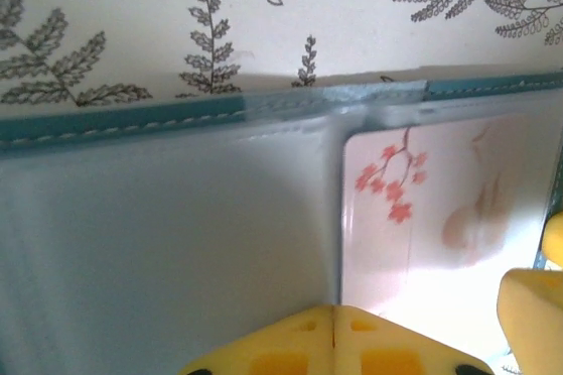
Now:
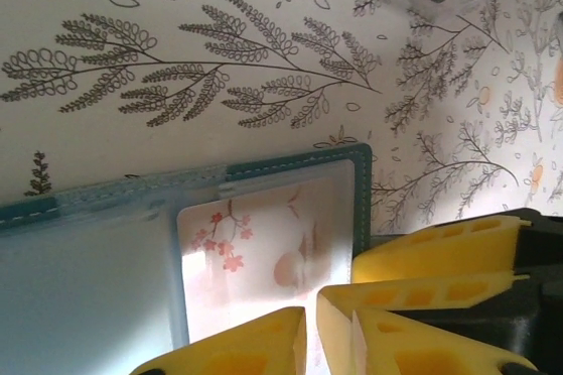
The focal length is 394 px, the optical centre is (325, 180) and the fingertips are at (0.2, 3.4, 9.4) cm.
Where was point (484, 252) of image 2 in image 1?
out of view
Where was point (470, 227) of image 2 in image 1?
out of view
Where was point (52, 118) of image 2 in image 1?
out of view
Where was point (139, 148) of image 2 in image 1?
[398, 46]
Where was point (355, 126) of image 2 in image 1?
out of view
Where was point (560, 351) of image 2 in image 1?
out of view
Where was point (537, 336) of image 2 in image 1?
out of view
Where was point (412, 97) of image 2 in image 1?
out of view
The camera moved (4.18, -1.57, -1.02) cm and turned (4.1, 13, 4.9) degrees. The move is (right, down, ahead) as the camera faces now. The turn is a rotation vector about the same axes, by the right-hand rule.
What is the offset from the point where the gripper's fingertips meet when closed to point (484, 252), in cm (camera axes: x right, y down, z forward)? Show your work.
Same point in image 1: out of view, so can't triangulate
Depth by eye ≈ 13.1 cm
Right of the camera = (x - centre x) × depth / focal length = (484 - 325) × 13.1 / 394 = 5.3 cm
Down from the camera = (y - centre y) × depth / focal length = (252 - 180) × 13.1 / 394 = 2.4 cm
From the fingertips = (right, down, depth) - fingertips = (5.3, 2.4, 13.1) - (0.2, 3.4, 9.4) = (5.1, -1.0, 3.7) cm
Would the fingertips close on that exact spot? no
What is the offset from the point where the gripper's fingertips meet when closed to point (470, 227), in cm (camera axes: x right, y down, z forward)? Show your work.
Same point in image 1: out of view, so can't triangulate
Depth by eye ≈ 14.4 cm
Right of the camera = (x - centre x) × depth / focal length = (470 - 325) × 14.4 / 394 = 5.3 cm
Down from the camera = (y - centre y) × depth / focal length = (227 - 180) × 14.4 / 394 = 1.7 cm
From the fingertips = (right, down, depth) - fingertips = (5.3, 1.7, 14.4) - (0.2, 3.4, 9.4) = (5.1, -1.7, 5.0) cm
Would the fingertips close on that exact spot? no
